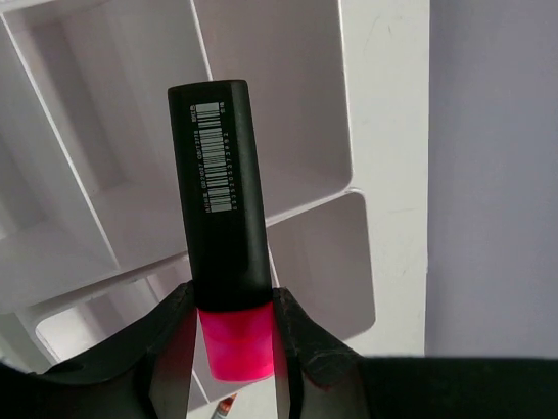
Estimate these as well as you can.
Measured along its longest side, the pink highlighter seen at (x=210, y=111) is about 102 mm.
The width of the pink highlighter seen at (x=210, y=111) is 26 mm.
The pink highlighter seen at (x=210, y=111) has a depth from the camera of 116 mm.
